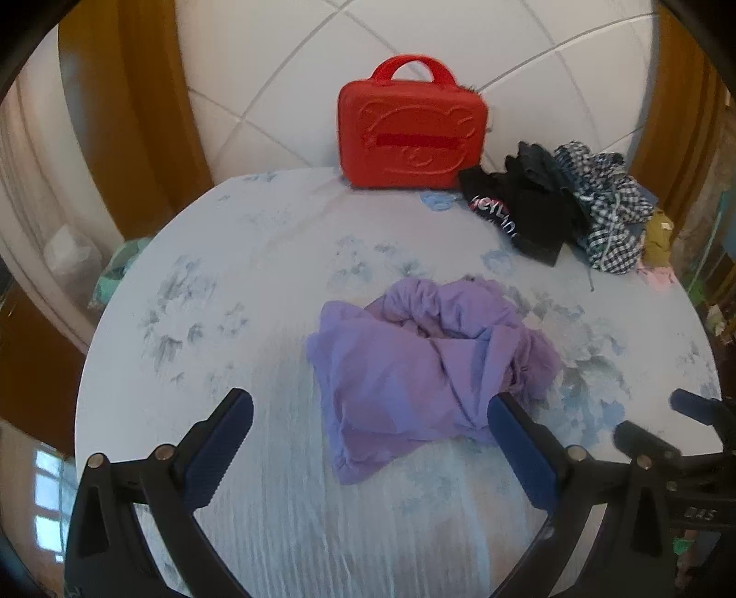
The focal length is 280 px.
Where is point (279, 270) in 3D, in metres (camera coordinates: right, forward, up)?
(-0.132, 0.420, 0.062)

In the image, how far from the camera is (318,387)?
0.31 meters

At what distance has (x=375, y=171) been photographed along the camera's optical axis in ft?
1.65

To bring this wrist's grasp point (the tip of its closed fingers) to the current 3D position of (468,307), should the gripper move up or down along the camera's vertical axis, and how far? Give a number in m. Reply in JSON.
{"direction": "up", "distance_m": 0.039}

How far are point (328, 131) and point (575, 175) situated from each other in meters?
0.58

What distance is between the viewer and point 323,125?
0.61m

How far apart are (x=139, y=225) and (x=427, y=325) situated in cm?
103.4

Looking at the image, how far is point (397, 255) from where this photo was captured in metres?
0.44

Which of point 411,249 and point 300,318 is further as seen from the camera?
point 411,249

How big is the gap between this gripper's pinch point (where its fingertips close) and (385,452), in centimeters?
17.5

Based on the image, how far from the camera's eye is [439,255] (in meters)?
0.44

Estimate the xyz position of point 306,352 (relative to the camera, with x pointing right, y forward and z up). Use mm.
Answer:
(-72, 339, -50)

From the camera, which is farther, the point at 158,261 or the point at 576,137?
the point at 576,137

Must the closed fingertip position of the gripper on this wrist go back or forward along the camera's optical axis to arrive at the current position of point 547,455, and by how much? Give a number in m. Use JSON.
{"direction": "back", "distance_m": 0.067}

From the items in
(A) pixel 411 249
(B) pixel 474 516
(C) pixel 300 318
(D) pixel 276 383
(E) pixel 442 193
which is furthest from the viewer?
(E) pixel 442 193

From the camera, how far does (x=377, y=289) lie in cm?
39.7

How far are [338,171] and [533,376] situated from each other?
1.910ft

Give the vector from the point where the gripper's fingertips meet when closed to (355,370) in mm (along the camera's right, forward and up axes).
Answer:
(-11, 175, -29)

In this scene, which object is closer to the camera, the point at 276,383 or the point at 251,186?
the point at 276,383

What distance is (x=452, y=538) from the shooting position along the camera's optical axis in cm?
20.9

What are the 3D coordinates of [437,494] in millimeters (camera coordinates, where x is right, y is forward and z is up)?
(73, 240, -186)

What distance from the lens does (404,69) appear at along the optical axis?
1.636 feet

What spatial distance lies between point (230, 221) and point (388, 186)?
0.33 metres

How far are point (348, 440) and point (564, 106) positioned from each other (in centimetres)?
95.2

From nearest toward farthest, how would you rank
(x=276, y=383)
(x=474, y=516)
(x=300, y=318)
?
(x=474, y=516) → (x=276, y=383) → (x=300, y=318)

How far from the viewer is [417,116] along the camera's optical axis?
1.338 ft

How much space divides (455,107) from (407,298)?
36.5 centimetres
